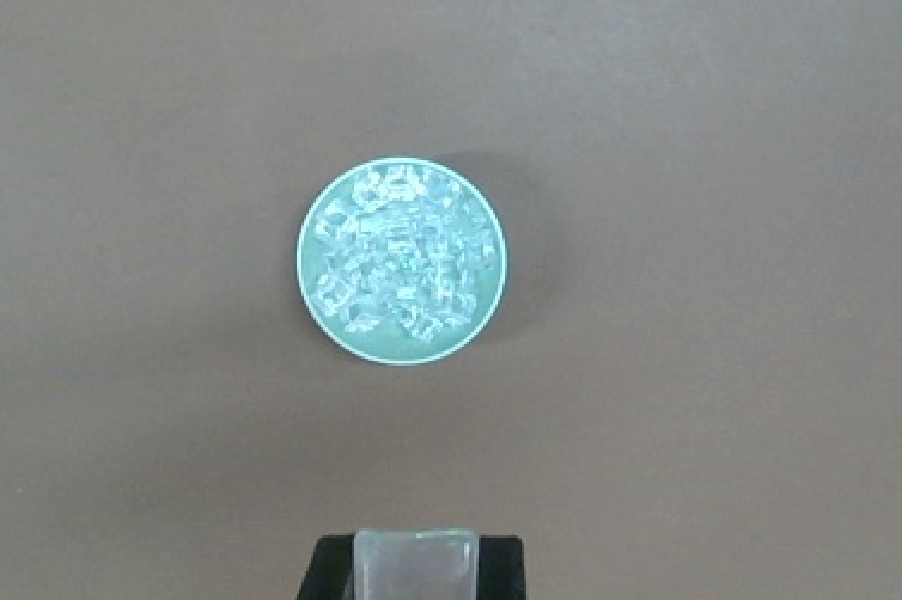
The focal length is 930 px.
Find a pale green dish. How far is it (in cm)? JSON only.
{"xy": [309, 264], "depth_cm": 60.0}
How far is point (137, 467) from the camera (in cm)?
66.5
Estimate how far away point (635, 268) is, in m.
0.646
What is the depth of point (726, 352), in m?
0.654
